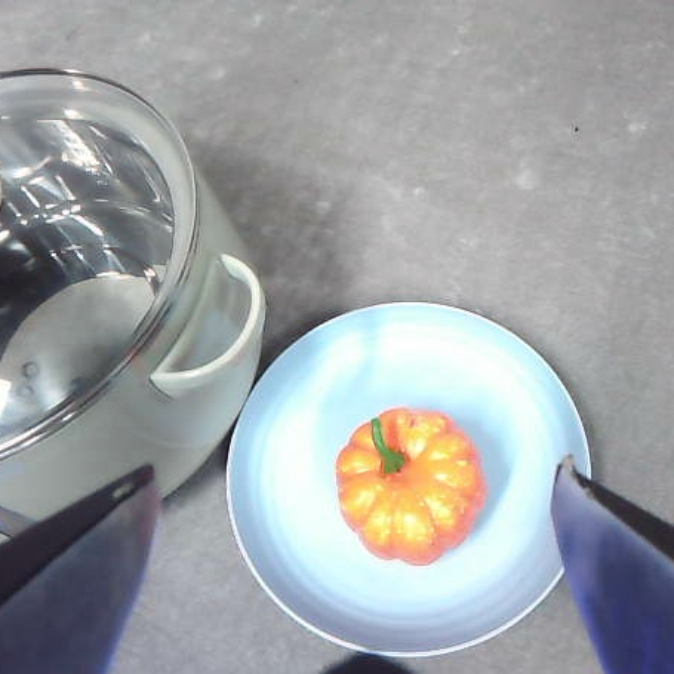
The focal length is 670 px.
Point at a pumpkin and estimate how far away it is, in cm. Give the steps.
Position in the image: (409, 485)
Edges: (368, 422), (453, 546)
Size in pixels = sqrt((453 - 368)**2 + (546 - 422)**2) = 150 px
Real size ~ 7.5 cm
Depth = focal length * real size / size in pixels = 670 * 7.5 / 150 = 33.5 cm
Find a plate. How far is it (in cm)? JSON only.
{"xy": [495, 387], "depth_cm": 39.9}
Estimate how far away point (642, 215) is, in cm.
44.2
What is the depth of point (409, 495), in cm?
32.7
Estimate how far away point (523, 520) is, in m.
0.367
